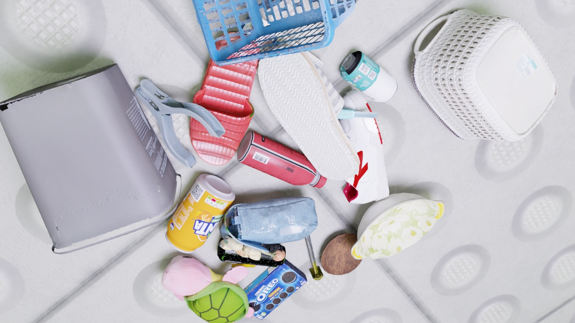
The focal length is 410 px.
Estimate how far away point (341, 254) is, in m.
0.912
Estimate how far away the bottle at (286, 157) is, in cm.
77.9
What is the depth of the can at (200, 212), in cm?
77.7
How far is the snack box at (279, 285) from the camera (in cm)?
93.0
